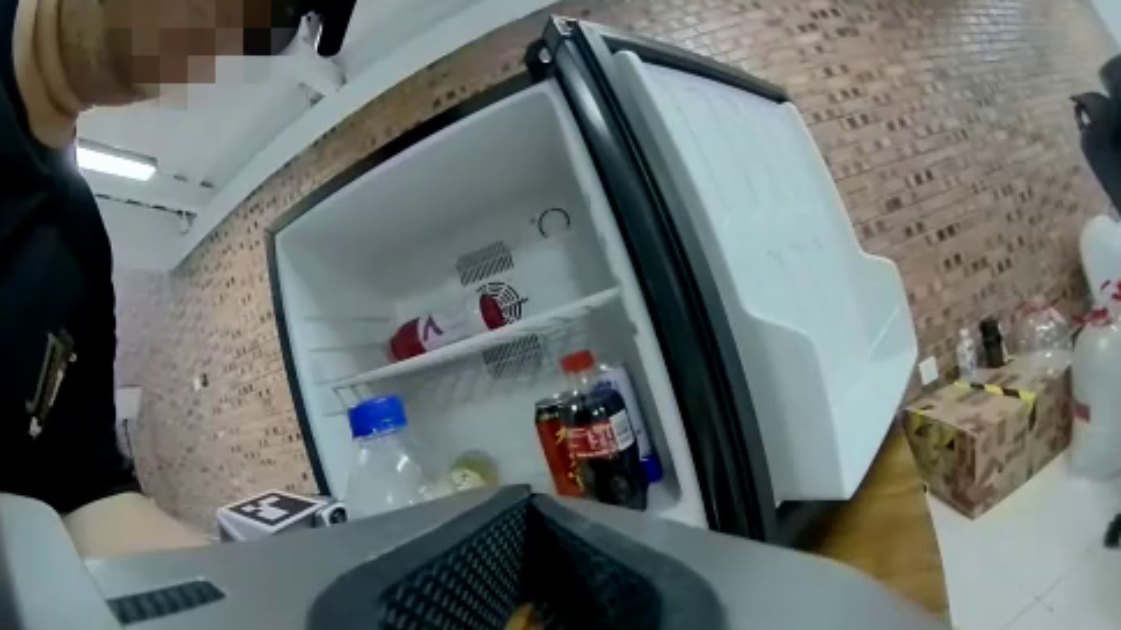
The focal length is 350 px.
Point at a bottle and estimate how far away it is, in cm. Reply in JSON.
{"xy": [598, 429], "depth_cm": 31.1}
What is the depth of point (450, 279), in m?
0.554
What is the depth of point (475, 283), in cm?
54.4
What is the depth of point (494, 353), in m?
0.540
